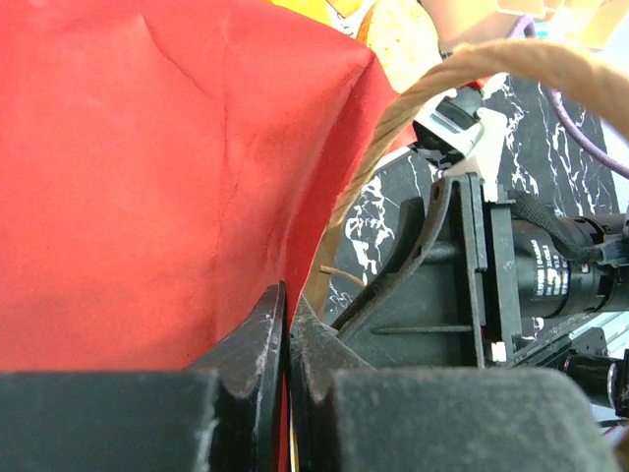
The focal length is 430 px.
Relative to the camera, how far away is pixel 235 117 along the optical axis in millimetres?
191

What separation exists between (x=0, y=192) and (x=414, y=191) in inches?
15.01

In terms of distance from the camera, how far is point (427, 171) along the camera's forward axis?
0.48m

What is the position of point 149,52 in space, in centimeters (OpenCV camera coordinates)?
(-7.7, -8.6, 19.5)

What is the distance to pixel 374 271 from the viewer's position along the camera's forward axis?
428mm

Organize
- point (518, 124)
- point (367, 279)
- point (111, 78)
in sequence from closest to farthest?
point (111, 78)
point (367, 279)
point (518, 124)

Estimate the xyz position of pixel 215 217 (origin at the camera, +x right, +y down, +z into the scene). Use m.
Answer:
(-0.044, -0.008, 0.187)

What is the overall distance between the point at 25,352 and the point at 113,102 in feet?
0.38

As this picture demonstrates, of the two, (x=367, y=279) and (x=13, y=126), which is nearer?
(x=13, y=126)

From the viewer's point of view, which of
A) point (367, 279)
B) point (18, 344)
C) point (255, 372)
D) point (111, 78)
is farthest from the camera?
point (367, 279)

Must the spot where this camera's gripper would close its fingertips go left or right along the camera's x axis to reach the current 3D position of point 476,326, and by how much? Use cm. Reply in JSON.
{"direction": "right", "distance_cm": 8.8}

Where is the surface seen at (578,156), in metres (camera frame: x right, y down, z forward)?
(0.393, -0.118, 0.652)

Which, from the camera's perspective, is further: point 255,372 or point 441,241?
point 441,241

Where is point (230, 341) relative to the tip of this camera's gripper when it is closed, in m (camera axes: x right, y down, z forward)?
(-0.009, 0.003, -0.055)

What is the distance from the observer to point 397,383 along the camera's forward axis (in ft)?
0.11

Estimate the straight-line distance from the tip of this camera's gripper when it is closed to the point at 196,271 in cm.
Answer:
5.2

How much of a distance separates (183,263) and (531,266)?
0.575 feet

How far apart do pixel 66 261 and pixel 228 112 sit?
96 mm

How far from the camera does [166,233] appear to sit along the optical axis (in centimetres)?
18.6

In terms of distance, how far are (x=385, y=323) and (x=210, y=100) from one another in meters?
0.14

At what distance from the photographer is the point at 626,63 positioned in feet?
2.24

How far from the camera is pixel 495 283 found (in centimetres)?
21.4

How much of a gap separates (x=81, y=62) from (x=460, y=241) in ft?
0.65

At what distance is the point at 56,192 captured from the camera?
0.590 ft

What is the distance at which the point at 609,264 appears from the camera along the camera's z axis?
22.9cm

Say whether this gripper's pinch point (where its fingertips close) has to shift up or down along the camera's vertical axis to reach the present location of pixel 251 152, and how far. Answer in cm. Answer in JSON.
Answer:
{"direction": "up", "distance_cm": 5.7}

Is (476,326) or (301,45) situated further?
(476,326)
